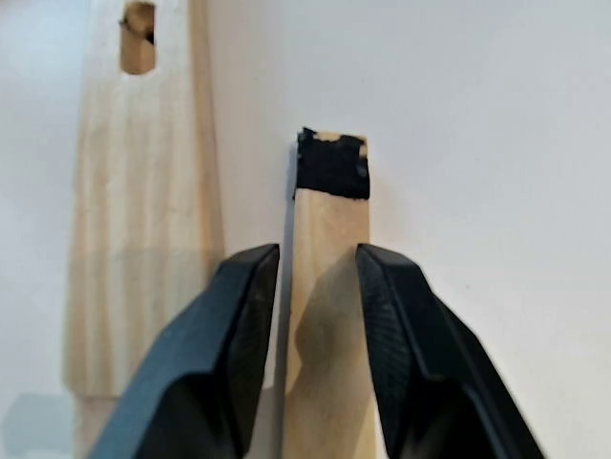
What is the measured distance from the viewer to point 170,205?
0.090 metres

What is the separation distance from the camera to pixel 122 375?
3.19 inches

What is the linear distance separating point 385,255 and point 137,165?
0.082 m

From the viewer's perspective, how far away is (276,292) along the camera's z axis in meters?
0.106

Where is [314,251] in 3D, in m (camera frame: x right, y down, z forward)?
(0.001, 0.003, 0.099)

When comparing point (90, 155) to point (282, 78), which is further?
point (282, 78)

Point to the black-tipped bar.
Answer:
[328, 219]

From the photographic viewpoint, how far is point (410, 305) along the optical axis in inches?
2.50

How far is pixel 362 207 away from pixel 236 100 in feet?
0.216

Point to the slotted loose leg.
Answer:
(144, 191)

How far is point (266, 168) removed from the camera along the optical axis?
111 mm

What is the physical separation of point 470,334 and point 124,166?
0.353 ft

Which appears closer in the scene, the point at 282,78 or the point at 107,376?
the point at 107,376

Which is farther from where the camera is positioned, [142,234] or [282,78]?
[282,78]

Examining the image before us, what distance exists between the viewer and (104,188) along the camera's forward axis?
9.2cm

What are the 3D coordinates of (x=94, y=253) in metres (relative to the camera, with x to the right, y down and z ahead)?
(-0.065, 0.003, 0.088)

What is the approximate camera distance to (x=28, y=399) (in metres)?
0.086

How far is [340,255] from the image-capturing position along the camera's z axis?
0.099 metres

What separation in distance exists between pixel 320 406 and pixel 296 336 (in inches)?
0.87
